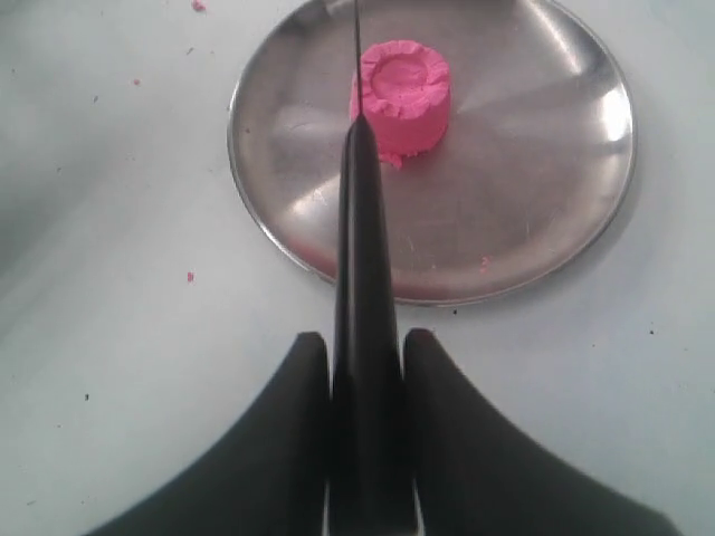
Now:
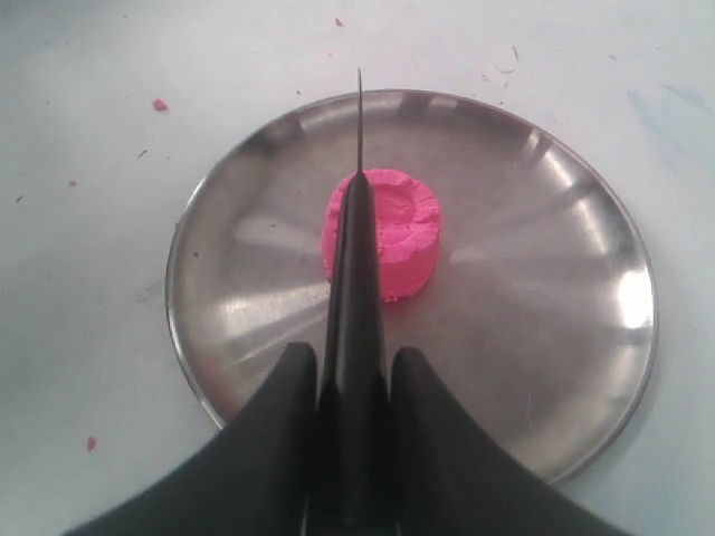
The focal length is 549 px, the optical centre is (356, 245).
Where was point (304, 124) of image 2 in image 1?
[329, 7]
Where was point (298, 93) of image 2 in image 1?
out of view
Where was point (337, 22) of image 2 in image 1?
out of view
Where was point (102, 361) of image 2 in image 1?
[186, 218]
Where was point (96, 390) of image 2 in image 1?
[186, 239]
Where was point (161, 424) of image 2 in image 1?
[240, 259]
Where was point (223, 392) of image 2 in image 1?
[285, 231]
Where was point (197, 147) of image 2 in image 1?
[235, 40]
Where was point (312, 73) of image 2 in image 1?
out of view
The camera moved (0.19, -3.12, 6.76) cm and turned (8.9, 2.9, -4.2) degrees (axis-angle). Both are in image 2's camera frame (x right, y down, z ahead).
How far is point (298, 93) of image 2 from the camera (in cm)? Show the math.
Match in image 1: out of view, so can't triangulate
Depth by eye ≈ 39.6 cm
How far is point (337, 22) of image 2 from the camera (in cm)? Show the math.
Match in image 1: out of view, so can't triangulate
Depth by eye ≈ 43.8 cm
